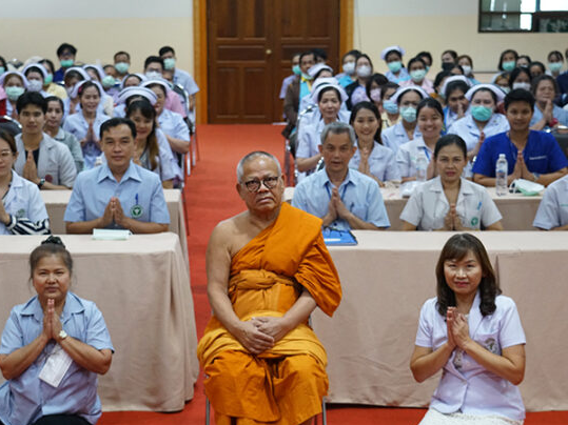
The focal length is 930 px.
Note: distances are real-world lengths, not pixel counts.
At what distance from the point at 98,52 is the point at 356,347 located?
10.9 m

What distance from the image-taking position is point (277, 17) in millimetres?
14111

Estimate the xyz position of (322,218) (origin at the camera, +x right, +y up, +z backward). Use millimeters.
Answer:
(185, -28, -4467)

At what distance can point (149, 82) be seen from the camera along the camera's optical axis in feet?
26.4

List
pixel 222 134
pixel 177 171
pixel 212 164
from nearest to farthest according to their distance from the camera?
pixel 177 171 < pixel 212 164 < pixel 222 134

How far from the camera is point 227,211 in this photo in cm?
783

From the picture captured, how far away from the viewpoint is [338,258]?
3.76 metres

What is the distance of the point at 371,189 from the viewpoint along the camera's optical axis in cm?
450

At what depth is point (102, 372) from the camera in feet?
11.2

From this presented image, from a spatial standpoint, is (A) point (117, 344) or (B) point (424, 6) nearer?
(A) point (117, 344)

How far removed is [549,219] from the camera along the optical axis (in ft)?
15.1

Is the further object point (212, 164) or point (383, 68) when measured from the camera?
point (383, 68)

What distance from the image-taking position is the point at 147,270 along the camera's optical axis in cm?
376

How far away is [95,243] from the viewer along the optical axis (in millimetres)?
3879

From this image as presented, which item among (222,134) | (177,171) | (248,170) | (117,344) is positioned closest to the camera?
(248,170)

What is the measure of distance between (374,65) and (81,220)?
397 inches

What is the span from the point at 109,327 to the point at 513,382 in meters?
1.60

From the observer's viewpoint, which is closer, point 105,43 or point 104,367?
point 104,367

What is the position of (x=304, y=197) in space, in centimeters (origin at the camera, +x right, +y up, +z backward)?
(10, 7, -452)

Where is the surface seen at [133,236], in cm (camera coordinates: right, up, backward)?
(-66, -10, -407)

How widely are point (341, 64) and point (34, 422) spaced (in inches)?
444

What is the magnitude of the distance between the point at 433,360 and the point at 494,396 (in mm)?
264

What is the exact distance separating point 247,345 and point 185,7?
11374mm
